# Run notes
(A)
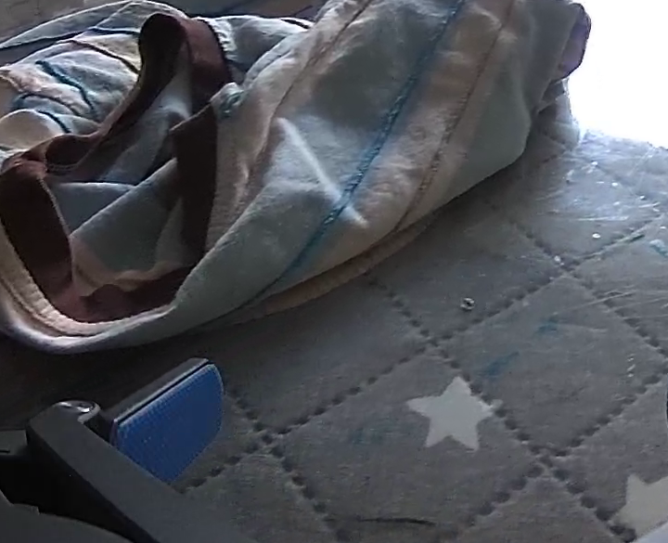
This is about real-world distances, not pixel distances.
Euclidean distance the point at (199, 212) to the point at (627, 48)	10 inches.
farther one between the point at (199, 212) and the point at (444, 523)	The point at (199, 212).
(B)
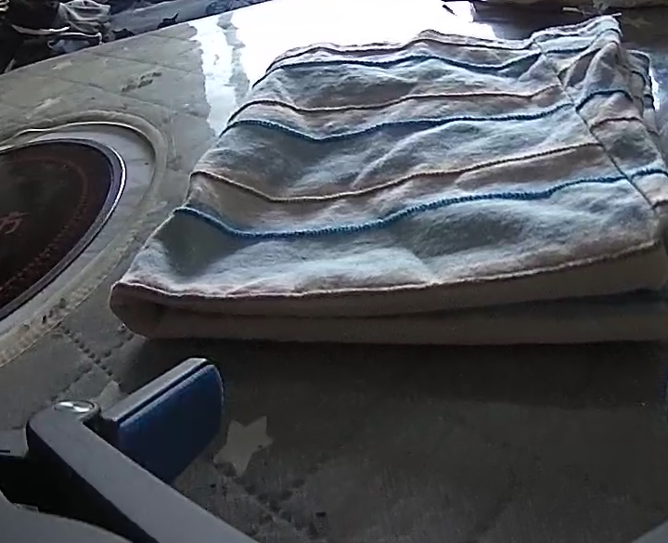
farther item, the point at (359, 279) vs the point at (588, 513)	The point at (359, 279).
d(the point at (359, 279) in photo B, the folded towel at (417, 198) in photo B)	2 inches.
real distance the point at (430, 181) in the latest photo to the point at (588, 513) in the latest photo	5 inches.
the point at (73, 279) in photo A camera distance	8 inches.
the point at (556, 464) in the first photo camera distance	7 inches.
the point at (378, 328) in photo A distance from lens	8 inches.
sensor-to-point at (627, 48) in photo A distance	14 inches.
